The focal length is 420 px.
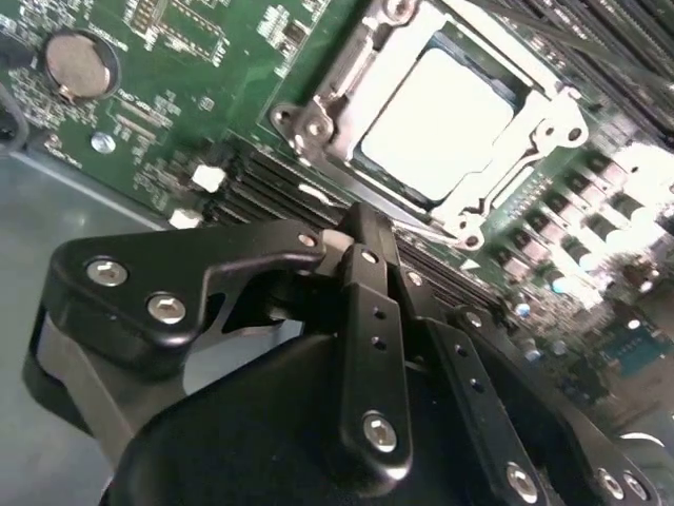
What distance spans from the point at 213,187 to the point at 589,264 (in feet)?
0.523

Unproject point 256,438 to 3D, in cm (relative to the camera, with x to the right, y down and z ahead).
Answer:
(-1.2, 2.8, 6.1)

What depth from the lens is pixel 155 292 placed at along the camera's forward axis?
0.236ft

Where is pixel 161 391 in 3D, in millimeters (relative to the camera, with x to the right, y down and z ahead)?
(-28, 23, 67)

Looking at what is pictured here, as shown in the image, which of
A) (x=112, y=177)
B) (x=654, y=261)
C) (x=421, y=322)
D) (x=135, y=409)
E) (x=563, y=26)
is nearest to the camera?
(x=135, y=409)

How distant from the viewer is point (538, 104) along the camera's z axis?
147 millimetres

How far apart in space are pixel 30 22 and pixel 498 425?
18.1cm

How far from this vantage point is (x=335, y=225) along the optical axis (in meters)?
0.177

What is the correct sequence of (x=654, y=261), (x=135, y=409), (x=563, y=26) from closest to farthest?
(x=135, y=409) → (x=563, y=26) → (x=654, y=261)

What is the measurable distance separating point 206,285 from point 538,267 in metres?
0.160

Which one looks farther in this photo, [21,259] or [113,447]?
[21,259]

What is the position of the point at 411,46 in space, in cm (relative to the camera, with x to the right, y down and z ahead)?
(2.5, -6.7, 13.6)

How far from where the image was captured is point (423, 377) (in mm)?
90

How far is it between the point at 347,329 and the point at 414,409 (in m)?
0.020

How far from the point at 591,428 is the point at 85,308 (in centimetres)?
10.4

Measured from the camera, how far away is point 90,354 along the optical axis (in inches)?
2.64

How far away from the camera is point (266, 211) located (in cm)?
17.2

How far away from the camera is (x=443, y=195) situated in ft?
0.537

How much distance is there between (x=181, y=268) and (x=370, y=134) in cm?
9.4

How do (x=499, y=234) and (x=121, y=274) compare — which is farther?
(x=499, y=234)

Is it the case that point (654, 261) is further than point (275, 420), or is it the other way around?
point (654, 261)

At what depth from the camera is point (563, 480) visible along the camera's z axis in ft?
0.268

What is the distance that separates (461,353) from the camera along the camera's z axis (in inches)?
3.71
